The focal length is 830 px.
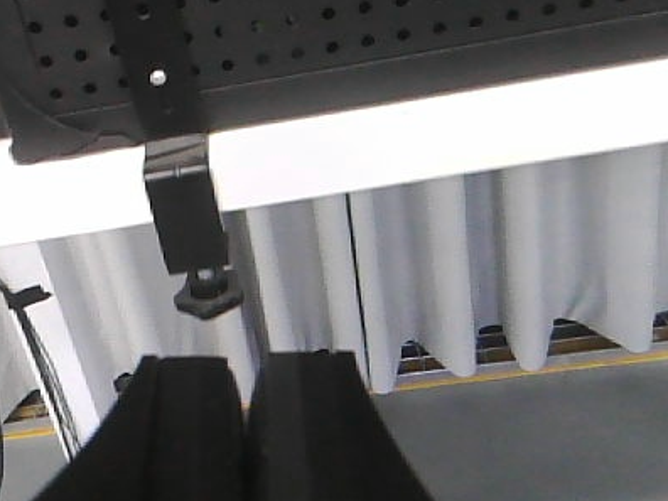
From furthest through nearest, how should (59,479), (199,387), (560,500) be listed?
(560,500)
(199,387)
(59,479)

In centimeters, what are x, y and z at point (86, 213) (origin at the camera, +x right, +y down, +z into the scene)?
(-11.5, -1.7, 37.7)

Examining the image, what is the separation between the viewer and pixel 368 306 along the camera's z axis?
1.323 meters

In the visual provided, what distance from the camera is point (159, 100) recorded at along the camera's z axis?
14.71 inches

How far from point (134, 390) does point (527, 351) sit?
135.4 centimetres

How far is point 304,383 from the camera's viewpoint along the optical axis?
10.7 cm

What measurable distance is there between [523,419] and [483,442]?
0.081 meters

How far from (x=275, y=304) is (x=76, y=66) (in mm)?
959

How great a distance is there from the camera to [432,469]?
4.278ft

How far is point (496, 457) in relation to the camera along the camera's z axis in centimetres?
131.4

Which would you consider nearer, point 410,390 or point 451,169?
point 451,169

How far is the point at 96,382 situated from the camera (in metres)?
0.817

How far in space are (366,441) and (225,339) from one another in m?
1.270

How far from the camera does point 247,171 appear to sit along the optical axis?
0.376 m

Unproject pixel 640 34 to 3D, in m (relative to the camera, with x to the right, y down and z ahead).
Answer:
(0.137, -0.098, 0.388)

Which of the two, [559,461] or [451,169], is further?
[559,461]

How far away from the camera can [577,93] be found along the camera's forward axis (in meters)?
0.387

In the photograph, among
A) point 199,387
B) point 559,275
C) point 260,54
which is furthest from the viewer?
point 559,275

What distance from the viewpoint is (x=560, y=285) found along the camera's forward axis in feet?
4.549

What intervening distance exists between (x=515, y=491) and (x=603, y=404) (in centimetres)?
22.8

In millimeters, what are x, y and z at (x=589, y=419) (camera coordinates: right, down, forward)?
(390, 258, 1358)

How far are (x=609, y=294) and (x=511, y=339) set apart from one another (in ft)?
0.548
